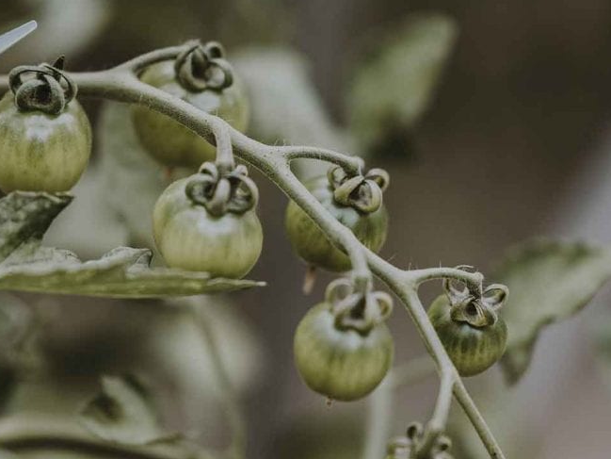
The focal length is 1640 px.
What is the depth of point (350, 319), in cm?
32.2
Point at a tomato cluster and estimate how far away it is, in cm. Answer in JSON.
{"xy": [233, 239], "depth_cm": 32.4}
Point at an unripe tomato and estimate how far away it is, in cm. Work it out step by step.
Pixel: (37, 135)
Endpoints: (30, 190), (44, 65)
Apparent size = √((44 − 30)² + (190 − 65)²) = 126 px
Real size ≈ 2.6 cm
Distance = focal length × real size ÷ apparent size = 1640 × 2.6 ÷ 126 = 33.8 cm
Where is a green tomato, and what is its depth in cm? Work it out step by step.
Pixel: (176, 134)
Endpoints: (137, 135), (246, 98)
Apparent size = √((246 − 137)² + (135 − 98)²) = 115 px
Real size ≈ 2.6 cm
Distance = focal length × real size ÷ apparent size = 1640 × 2.6 ÷ 115 = 37.1 cm
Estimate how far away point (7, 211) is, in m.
0.342
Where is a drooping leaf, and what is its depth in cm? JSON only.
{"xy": [52, 267], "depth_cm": 32.2}
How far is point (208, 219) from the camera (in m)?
0.324
